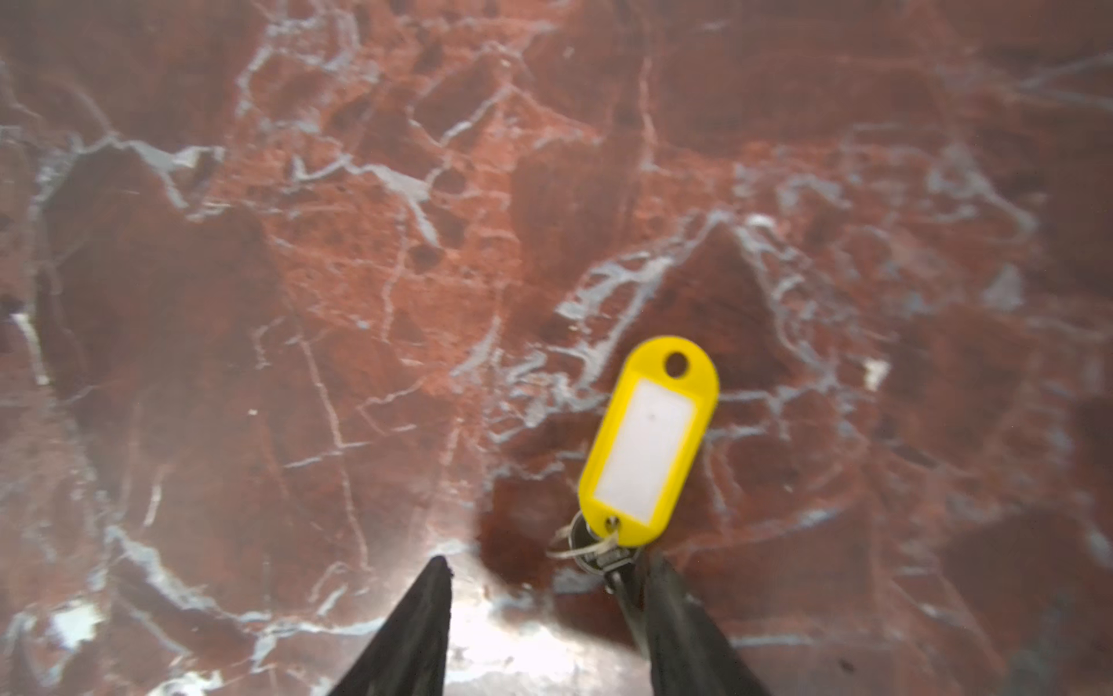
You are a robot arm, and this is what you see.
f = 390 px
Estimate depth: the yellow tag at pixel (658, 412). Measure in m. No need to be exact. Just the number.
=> 0.09
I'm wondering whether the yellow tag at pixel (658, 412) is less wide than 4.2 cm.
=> Yes
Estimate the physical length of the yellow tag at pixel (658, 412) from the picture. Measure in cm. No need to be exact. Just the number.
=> 5
